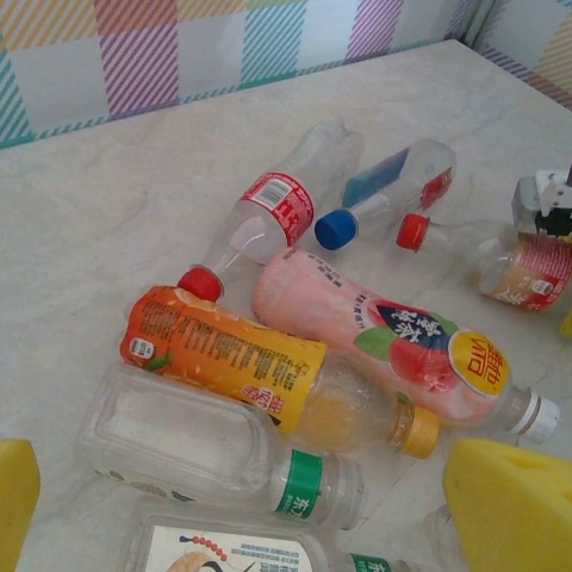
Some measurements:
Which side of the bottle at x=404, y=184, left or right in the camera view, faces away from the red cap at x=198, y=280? Right.
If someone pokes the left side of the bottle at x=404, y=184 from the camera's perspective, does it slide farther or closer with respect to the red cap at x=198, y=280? Farther.
